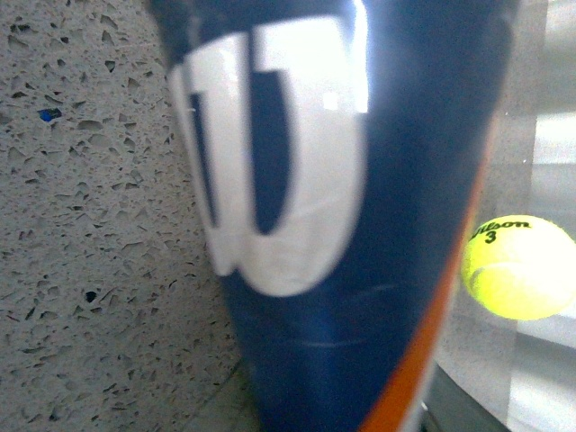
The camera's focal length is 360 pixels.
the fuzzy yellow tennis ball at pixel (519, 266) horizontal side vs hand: right
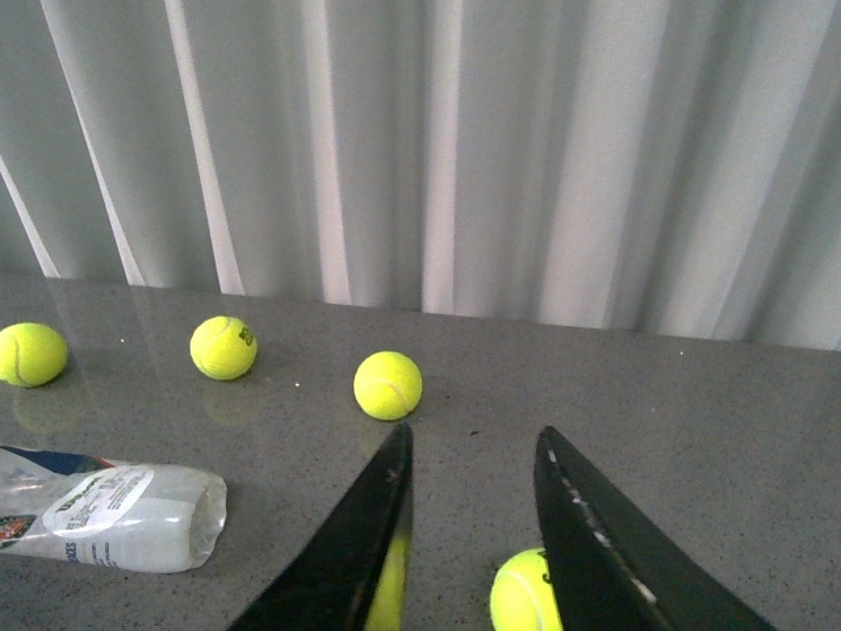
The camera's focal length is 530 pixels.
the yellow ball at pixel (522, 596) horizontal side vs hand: right
